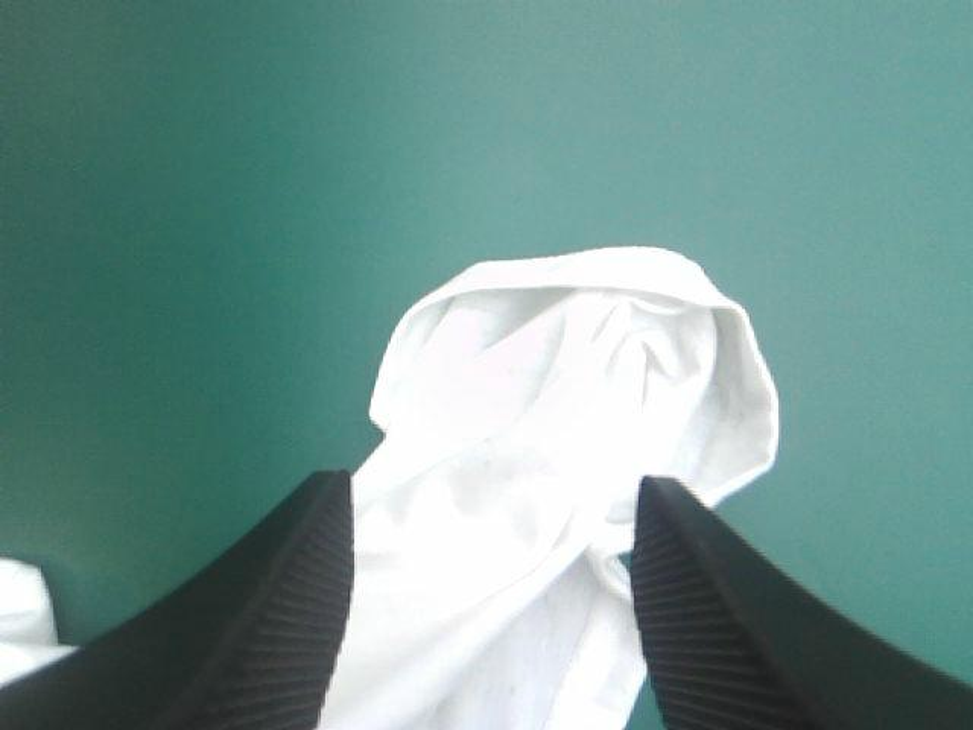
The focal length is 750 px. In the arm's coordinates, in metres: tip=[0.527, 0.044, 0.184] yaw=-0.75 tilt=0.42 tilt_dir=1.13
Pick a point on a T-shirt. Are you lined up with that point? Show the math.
T-shirt: pixel (563, 382)
Spot straight below the gripper: (531, 455)
Offset right in the image ≈ 0.009 m
Offset up in the image ≈ 0.021 m
Image right, in the arm's axes = (cos(yaw), sin(yaw)) = (cos(-0.75), sin(-0.75)) = (0.732, -0.682)
Image up, in the arm's axes = (-sin(yaw), cos(yaw)) = (0.682, 0.732)
Move = offset right * image right + offset up * image up = 0.009 * (0.732, -0.682) + 0.021 * (0.682, 0.732) = (0.021, 0.009) m
New position = tip + move = (0.527, 0.044) + (0.021, 0.009) = (0.548, 0.053) m
Distance to move = sqrt(0.021^2 + 0.009^2) = 0.023 m
Lined up (within 0.02 m)? 0.023 >= 0.02, so no
